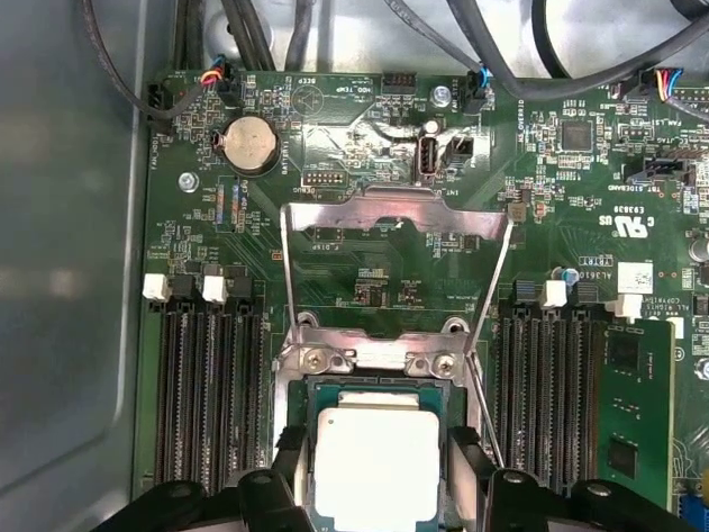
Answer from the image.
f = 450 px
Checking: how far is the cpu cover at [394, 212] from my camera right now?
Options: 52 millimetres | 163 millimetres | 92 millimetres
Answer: 163 millimetres
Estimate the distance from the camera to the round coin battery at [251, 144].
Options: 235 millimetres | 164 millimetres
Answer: 164 millimetres
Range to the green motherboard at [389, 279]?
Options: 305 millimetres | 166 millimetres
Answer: 166 millimetres
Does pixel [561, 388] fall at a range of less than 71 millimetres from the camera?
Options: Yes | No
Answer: No
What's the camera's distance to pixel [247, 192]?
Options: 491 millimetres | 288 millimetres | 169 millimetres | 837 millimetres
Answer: 169 millimetres
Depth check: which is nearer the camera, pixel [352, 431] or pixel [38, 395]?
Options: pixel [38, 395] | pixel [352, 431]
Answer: pixel [38, 395]
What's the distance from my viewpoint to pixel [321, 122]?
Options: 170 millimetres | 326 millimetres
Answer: 170 millimetres
